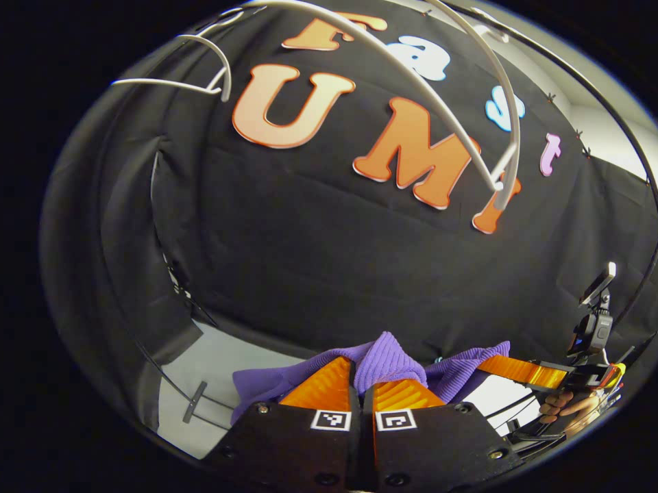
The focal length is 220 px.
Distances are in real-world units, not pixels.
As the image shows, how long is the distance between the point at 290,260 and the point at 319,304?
235mm

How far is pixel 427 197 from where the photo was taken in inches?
22.31

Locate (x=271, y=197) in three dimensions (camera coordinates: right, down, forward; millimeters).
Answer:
(-173, -161, 613)

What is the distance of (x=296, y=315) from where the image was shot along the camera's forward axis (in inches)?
33.21

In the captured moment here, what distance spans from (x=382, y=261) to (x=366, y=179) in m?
0.30

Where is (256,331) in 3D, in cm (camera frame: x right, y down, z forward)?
(-33.8, 42.1, 87.0)

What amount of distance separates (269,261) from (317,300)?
0.812 ft

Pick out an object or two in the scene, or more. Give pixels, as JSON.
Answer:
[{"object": "white hangers", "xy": [432, 98]}]

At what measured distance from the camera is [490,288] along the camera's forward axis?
0.62 m

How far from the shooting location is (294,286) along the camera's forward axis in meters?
0.77

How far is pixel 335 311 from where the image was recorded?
2.716 feet

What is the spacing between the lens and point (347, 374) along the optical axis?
0.337ft

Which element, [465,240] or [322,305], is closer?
[465,240]

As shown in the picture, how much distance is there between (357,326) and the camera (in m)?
0.87

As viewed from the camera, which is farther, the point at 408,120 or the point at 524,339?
the point at 524,339

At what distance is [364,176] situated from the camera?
0.56 meters

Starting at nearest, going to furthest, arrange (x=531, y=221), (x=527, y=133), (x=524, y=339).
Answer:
1. (x=527, y=133)
2. (x=531, y=221)
3. (x=524, y=339)

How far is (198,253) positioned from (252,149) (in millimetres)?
449
